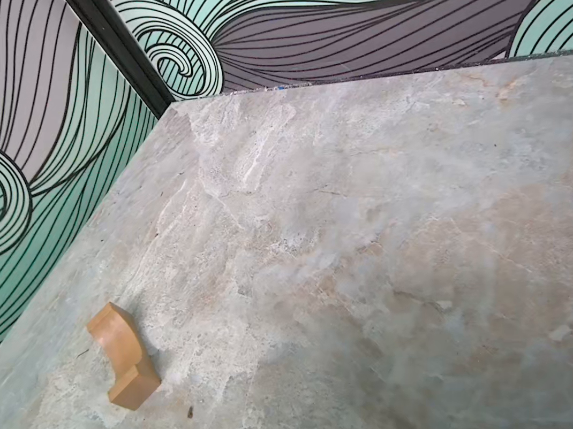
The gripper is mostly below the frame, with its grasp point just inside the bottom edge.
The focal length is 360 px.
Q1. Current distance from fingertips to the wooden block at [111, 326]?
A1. 21.2 centimetres.

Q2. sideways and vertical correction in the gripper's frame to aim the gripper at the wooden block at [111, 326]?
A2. Left 12.1 centimetres and down 10.4 centimetres.

